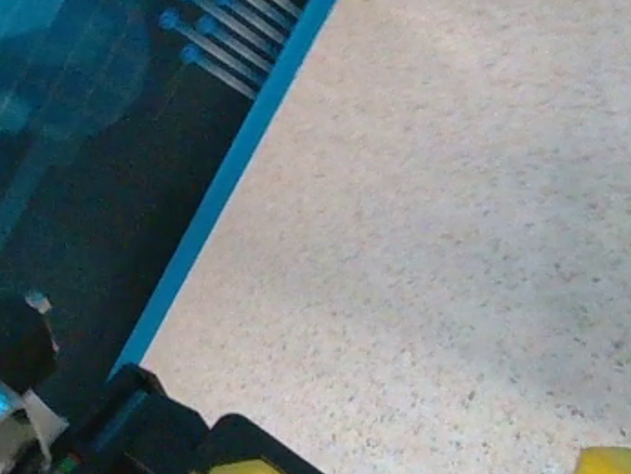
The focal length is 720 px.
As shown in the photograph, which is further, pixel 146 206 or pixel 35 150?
pixel 146 206

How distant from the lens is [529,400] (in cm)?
38.8

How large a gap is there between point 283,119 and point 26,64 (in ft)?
0.871

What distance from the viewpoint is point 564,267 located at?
1.345 ft

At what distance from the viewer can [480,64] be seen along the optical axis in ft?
1.773

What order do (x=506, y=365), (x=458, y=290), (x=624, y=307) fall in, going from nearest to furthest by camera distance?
(x=624, y=307)
(x=506, y=365)
(x=458, y=290)

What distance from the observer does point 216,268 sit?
701 millimetres

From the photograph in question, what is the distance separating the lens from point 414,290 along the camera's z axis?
1.594 feet

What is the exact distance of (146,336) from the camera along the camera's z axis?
77.2 cm

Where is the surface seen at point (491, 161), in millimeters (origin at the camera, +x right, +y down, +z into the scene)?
(115, -50, 489)

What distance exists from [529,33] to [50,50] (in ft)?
1.496

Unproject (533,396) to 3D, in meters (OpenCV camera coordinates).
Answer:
(0.112, 0.083, 0.388)

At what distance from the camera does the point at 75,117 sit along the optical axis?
0.721m

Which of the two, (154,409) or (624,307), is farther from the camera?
(624,307)

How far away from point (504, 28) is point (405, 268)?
0.195 meters

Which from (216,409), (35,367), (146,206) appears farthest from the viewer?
(146,206)

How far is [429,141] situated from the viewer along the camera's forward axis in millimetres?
544

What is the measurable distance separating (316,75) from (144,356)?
1.110 feet

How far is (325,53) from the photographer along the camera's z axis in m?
0.728

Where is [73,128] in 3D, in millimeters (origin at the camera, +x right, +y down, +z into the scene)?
(-253, -114, 722)

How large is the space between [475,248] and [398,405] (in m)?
0.109

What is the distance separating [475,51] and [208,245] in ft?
1.077

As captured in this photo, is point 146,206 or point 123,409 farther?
point 146,206
